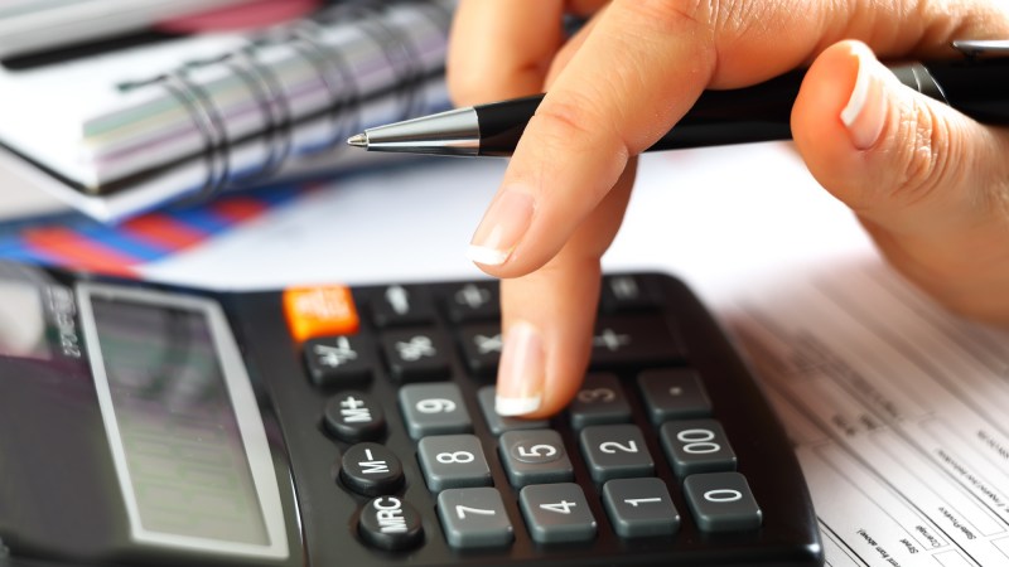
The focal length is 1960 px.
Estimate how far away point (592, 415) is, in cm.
35.8
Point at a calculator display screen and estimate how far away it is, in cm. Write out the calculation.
Location: (182, 427)
Edges: (121, 294), (240, 553)
Size in the image = √((240 - 121)² + (553 - 294)²) = 285 px
Physical size ≈ 5.0 cm
Distance = focal length · physical size / size in the image = 1960 · 5.0 / 285 = 34.4 cm
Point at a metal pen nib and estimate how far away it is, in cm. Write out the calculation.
Location: (425, 135)
Edges: (347, 141), (479, 130)
Size in the image = √((479 - 347)² + (141 - 130)²) = 132 px
Physical size ≈ 2.3 cm
Distance = focal length · physical size / size in the image = 1960 · 2.3 / 132 = 34.2 cm
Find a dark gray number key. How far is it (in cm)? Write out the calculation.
Location: (722, 502)
Edges: (684, 484), (762, 521)
Size in the image = √((762 - 684)² + (521 - 484)²) = 86 px
Physical size ≈ 1.5 cm
Distance = focal length · physical size / size in the image = 1960 · 1.5 / 86 = 34.2 cm
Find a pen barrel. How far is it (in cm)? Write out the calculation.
Location: (737, 116)
Edges: (645, 150), (797, 93)
Size in the image = √((797 - 645)² + (150 - 93)²) = 162 px
Physical size ≈ 2.9 cm
Distance = focal length · physical size / size in the image = 1960 · 2.9 / 162 = 35.1 cm
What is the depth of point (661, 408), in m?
0.360
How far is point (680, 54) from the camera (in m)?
0.343
